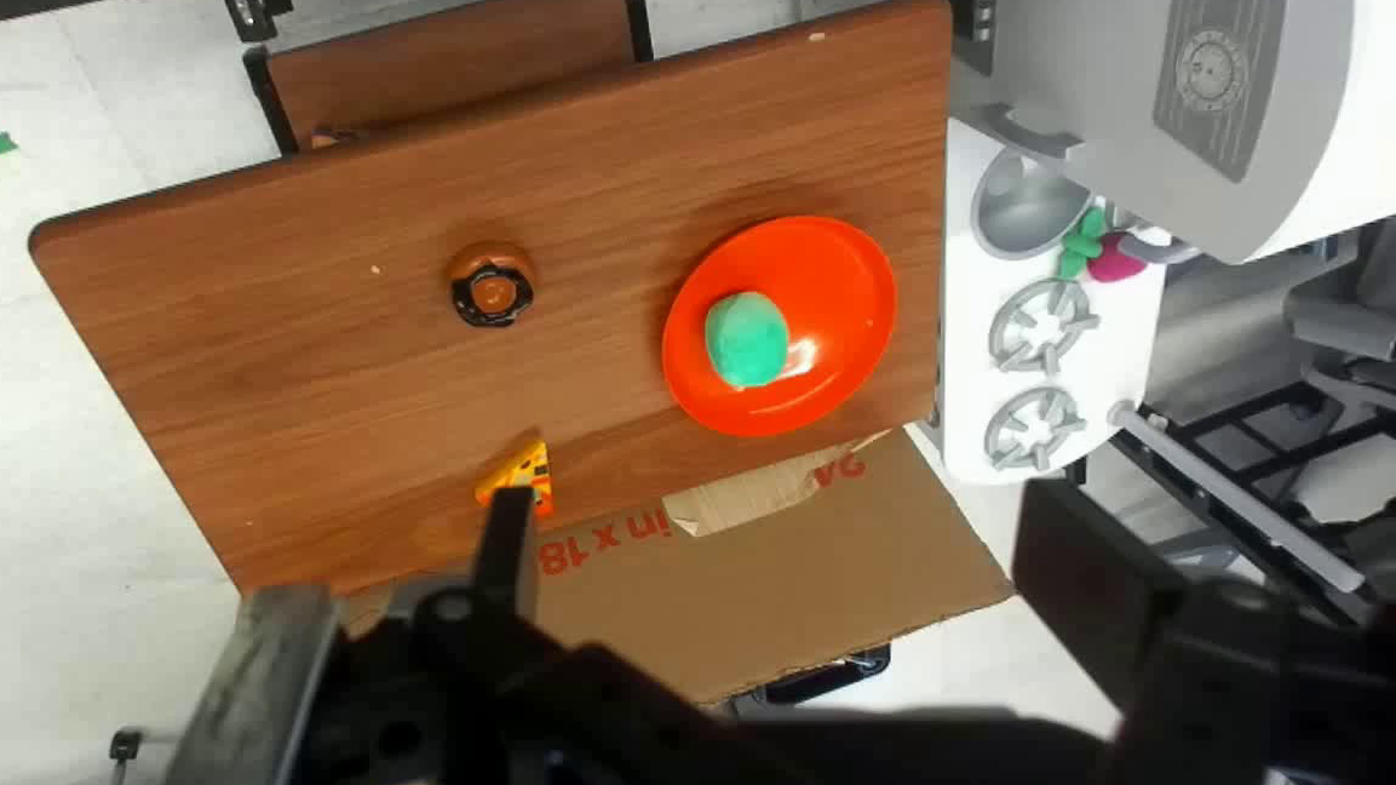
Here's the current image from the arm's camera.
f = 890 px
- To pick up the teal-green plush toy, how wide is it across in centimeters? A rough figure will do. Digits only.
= 6
